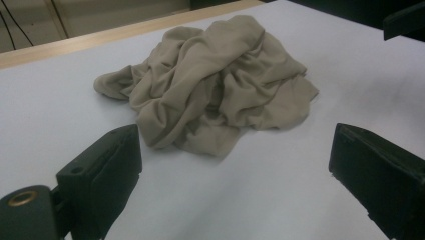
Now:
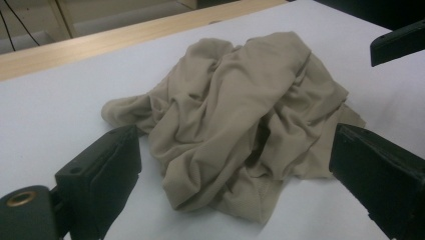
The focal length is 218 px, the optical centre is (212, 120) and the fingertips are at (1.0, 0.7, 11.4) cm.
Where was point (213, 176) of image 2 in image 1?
[177, 117]
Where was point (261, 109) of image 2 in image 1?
[213, 66]
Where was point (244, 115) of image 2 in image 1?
[199, 69]
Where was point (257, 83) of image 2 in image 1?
[214, 51]
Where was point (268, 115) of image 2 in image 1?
[223, 74]
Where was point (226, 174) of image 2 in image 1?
[187, 116]
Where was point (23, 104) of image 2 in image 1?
[25, 83]
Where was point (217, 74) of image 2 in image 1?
[184, 47]
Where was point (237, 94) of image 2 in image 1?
[196, 56]
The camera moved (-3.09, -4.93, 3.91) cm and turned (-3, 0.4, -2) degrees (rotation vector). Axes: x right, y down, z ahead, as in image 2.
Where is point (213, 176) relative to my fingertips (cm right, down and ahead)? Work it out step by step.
Match in image 1: (177, 117)
Lens distortion: small
With the camera's turn undone = (177, 117) rotated by (3, -0.4, 2) degrees = (176, 104)
Disparity in y = 104 − 176 = -72 px
Pixels from centre = 104 − 120 = -16 px
Depth = (focal length × move down − pixels from centre × move ahead) ÷ disparity = (218 × (-4.93) − (-16) × 3.91) ÷ (-72) = (-1074.74 − (-62.56)) ÷ (-72) = -1012.18 ÷ (-72) = 14.1 cm
Right of the camera = (x − centre x) × depth ÷ focal length = (213 − 212) × 14.1 ÷ 218 = 0.1 cm
Down from the camera = (y − centre y) × depth ÷ focal length = (176 − 120) × 14.1 ÷ 218 = 3.6 cm
Offset = (right, down, depth) − fingertips = (0.1, 3.6, 14.1) − (1.0, 0.7, 11.4) = (-0.9, 2.9, 2.7) cm
If I closed now, would that point be between the fingertips? no
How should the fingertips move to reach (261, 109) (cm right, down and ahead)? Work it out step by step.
Match in image 1: (213, 66)
Lens distortion: small
With the camera's turn undone = (213, 66) rotated by (3, -0.4, 2) degrees = (214, 54)
Disparity in y = 54 − 109 = -55 px
Pixels from centre = 54 − 120 = -66 px
Depth = (focal length × move down − pixels from centre × move ahead) ÷ disparity = (218 × (-4.93) − (-66) × 3.91) ÷ (-55) = (-1074.74 − (-258.06)) ÷ (-55) = -816.68 ÷ (-55) = 14.8 cm
Right of the camera = (x − centre x) × depth ÷ focal length = (261 − 212) × 14.8 ÷ 218 = 3.3 cm
Down from the camera = (y − centre y) × depth ÷ focal length = (109 − 120) × 14.8 ÷ 218 = -0.7 cm
Offset = (right, down, depth) − fingertips = (3.3, -0.7, 14.8) − (1.0, 0.7, 11.4) = (2.3, -1.4, 3.4) cm
If I closed now, would that point be between the fingertips? no
